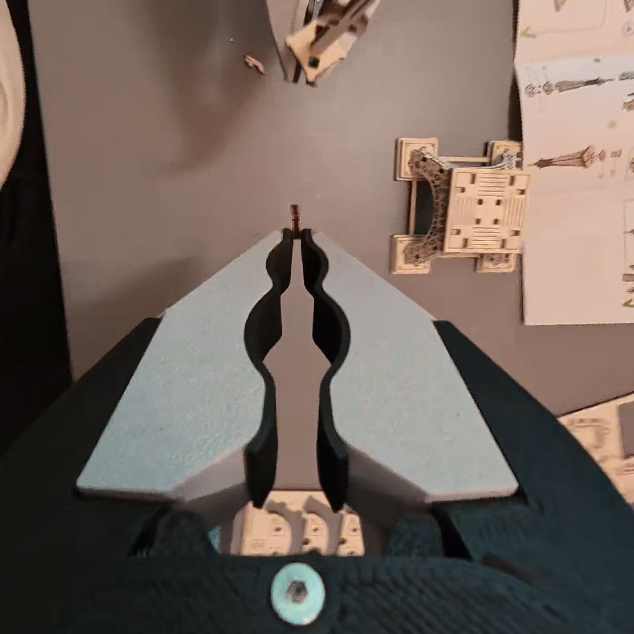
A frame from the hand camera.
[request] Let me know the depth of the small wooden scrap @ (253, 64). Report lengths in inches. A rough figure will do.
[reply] About 10 inches.
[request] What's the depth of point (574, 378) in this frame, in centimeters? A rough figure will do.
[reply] About 35 centimeters.
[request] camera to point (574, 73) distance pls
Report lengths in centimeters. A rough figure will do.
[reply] About 27 centimeters.
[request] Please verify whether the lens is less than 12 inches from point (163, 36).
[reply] Yes.
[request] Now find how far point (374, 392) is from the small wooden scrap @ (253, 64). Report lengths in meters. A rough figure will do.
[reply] About 0.23 meters.
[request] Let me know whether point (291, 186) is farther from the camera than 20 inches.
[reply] No.
